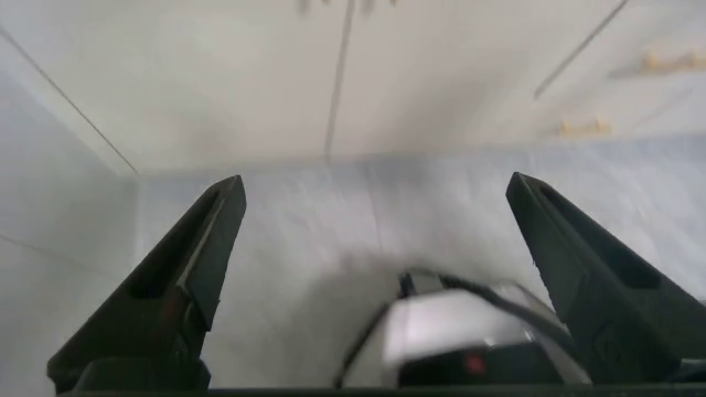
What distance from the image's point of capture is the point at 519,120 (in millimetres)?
818

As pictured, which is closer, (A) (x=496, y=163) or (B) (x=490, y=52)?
(B) (x=490, y=52)

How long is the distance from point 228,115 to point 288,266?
1.235ft

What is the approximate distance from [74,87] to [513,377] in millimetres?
813

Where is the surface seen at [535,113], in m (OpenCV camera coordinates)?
(0.410, -0.205, 0.798)

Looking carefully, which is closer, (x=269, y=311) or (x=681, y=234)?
(x=269, y=311)

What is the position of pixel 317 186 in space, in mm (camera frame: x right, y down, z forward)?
(-88, -46, 920)

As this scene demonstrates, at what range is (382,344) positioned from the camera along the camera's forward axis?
1.966 feet

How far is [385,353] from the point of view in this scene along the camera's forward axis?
588 mm

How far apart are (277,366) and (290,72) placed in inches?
23.16

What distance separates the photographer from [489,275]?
915 millimetres

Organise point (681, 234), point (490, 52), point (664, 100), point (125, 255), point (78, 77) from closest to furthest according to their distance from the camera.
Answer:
point (78, 77)
point (490, 52)
point (125, 255)
point (664, 100)
point (681, 234)

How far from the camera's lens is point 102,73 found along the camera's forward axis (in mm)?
487

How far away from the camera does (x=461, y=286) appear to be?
657 millimetres

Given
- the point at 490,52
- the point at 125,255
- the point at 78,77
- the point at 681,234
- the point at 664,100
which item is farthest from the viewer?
the point at 681,234

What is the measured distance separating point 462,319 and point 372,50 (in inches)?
18.37

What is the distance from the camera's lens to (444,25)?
514mm

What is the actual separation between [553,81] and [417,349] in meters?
0.56

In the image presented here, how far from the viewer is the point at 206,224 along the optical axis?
0.418 ft

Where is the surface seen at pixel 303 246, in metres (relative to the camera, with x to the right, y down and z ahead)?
(-0.114, 0.099, 0.865)

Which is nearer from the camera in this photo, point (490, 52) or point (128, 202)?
point (490, 52)

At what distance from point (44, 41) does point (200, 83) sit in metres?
0.18

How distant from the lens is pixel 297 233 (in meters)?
0.87
